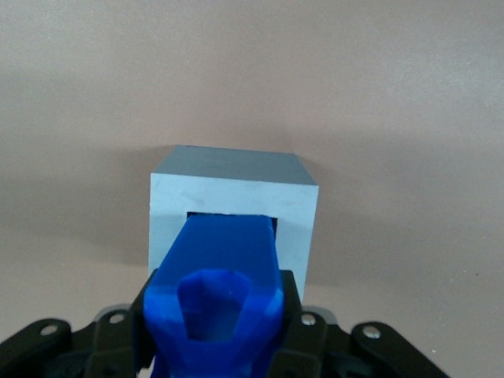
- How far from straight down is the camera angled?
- roughly 18°
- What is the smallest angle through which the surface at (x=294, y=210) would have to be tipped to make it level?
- roughly 1°
